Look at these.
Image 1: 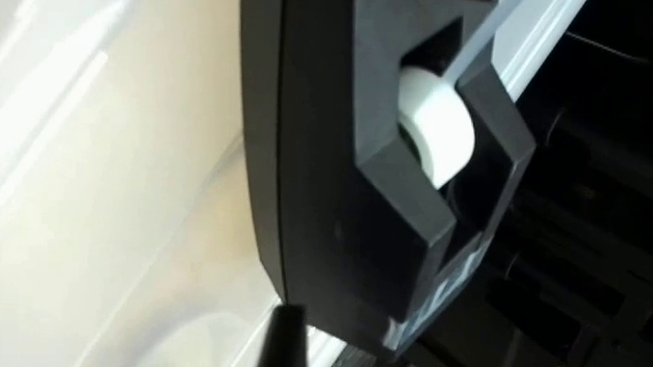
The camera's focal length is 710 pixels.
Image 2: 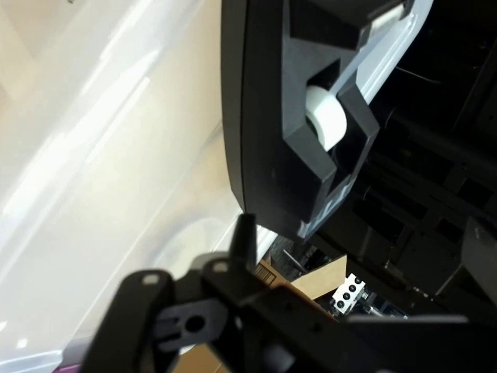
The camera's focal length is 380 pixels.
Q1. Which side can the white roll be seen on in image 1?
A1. Right.

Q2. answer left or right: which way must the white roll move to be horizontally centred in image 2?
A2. Left.

